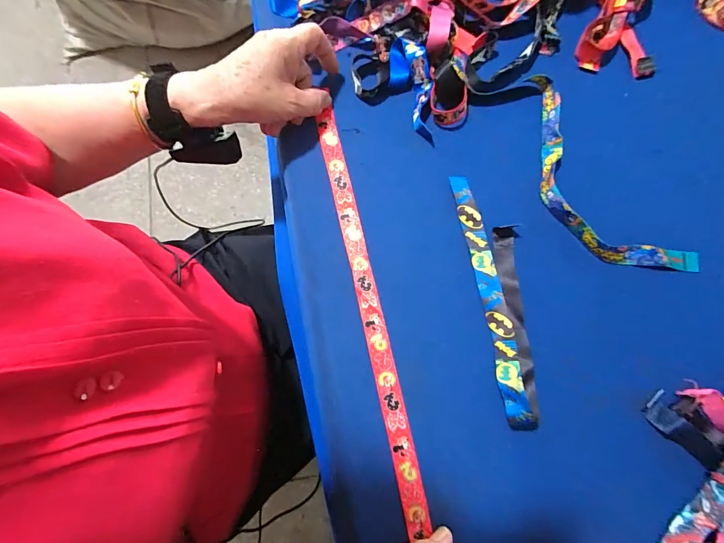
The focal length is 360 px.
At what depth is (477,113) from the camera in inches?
15.39

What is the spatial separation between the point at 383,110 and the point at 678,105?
320mm

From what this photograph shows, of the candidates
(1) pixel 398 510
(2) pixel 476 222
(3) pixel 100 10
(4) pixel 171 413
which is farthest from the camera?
(3) pixel 100 10

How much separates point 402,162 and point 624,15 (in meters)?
0.291

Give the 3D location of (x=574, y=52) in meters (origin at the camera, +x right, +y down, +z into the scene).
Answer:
(0.235, -0.242, 0.402)

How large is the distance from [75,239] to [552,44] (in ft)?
1.590

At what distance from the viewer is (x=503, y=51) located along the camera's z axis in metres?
0.407

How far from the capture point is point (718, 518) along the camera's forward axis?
0.948 ft

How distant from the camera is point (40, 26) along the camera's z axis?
1.463 metres

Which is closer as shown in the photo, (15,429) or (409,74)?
(15,429)

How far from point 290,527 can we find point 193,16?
59.48 inches

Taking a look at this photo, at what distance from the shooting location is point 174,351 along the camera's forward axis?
0.252 meters

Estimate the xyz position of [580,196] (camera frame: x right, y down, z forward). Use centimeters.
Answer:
(23.2, -7.9, 38.7)

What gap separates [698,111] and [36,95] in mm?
655

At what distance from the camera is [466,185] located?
0.368 m

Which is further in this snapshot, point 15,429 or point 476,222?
point 476,222

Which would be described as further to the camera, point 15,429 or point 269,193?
point 269,193

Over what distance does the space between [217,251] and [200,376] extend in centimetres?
22.0

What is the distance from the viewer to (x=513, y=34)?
41.5 centimetres

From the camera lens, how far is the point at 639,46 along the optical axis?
1.335 ft

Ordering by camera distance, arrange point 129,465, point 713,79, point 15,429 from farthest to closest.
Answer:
point 713,79 > point 129,465 > point 15,429

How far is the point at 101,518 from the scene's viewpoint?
185 millimetres

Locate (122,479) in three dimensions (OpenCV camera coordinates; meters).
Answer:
(-0.131, 0.114, 0.200)
